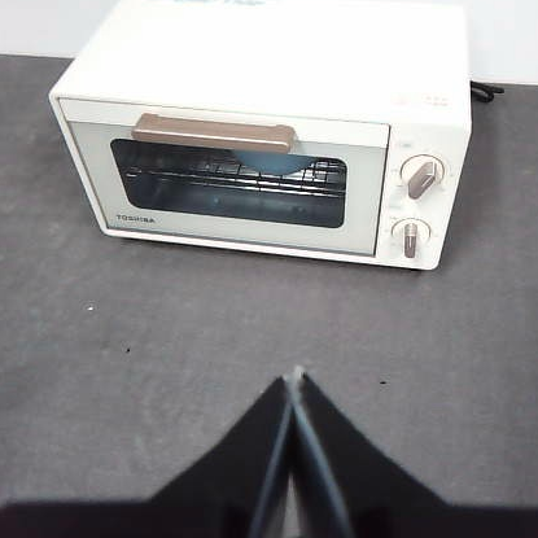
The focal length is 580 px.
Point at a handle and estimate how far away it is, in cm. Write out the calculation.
Pixel: (154, 128)
Opposite edges: (136, 126), (293, 140)
Apparent span = √((293 - 136)² + (140 - 126)²) = 158 px
Physical span ≈ 13.2 cm
Distance = focal length × physical span / apparent span = 580 × 13.2 / 158 = 48.5 cm
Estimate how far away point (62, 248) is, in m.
0.652
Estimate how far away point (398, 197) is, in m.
0.528
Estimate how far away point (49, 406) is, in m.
0.528
